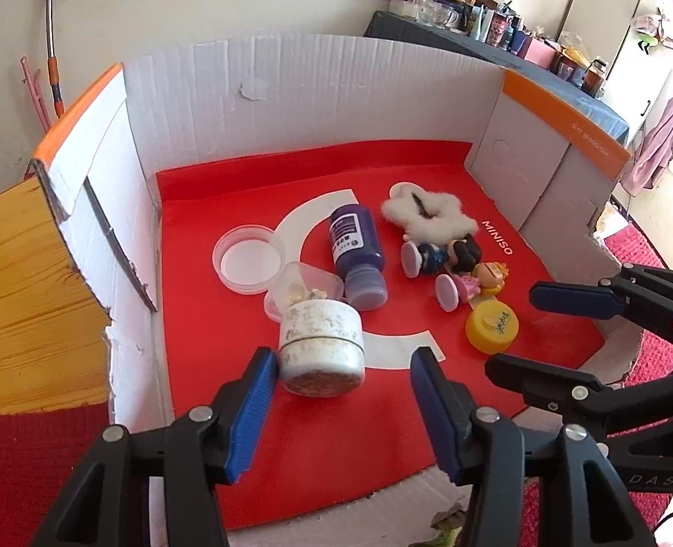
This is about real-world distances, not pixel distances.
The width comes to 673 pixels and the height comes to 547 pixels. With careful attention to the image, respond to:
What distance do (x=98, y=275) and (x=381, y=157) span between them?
207 millimetres

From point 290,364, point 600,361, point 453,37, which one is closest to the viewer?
point 290,364

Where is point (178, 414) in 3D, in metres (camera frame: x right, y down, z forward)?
(-0.071, 0.063, 0.118)

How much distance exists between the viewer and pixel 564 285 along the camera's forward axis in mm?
144

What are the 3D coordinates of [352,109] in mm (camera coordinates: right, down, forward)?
(11, -113, 196)

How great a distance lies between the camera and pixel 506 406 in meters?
0.134

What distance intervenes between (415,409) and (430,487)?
4.0cm

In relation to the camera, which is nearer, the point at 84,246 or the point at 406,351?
the point at 84,246

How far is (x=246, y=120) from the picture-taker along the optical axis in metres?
0.175

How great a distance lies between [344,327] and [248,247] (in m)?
0.088

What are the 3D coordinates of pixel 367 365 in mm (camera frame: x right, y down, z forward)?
(15, 44, 145)

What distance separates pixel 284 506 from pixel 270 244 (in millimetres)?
139

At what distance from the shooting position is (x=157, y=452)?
0.062 metres

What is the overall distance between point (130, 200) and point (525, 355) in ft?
0.767

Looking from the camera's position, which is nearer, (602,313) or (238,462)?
(238,462)

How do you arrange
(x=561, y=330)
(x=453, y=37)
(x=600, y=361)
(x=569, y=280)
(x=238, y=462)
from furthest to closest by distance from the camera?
(x=453, y=37), (x=569, y=280), (x=561, y=330), (x=600, y=361), (x=238, y=462)

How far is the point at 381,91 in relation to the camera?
7.50 inches

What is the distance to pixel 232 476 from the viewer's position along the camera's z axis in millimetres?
61

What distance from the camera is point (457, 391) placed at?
84 mm

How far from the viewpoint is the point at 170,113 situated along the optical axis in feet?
0.491

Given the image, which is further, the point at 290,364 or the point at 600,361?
the point at 600,361

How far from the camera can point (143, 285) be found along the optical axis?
0.137 m

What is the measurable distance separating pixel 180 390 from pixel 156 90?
0.159 metres
